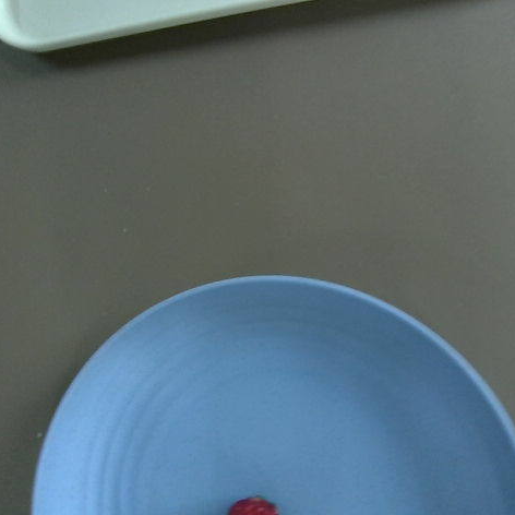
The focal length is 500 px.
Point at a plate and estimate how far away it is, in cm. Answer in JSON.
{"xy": [270, 383], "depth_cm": 24.2}
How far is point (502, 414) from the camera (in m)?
0.208
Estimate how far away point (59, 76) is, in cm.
27.1
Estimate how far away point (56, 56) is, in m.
0.272
